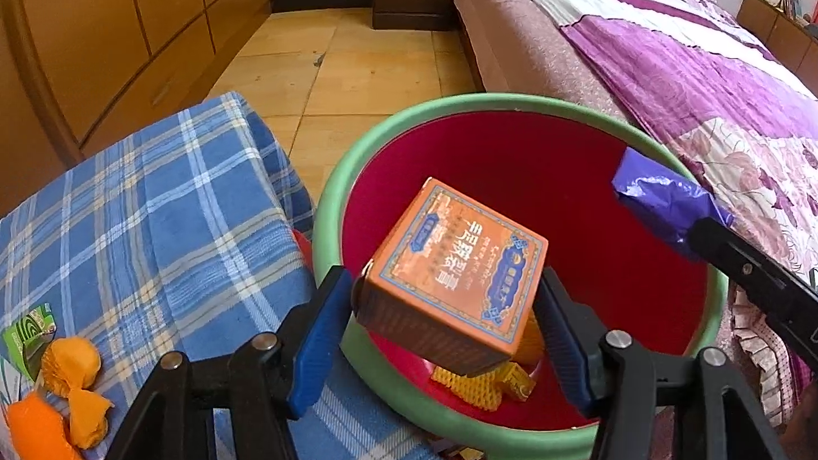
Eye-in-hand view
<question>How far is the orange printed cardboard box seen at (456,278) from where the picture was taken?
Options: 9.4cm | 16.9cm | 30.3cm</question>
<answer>9.4cm</answer>
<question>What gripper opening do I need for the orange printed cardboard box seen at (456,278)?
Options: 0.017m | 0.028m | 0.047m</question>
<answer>0.047m</answer>
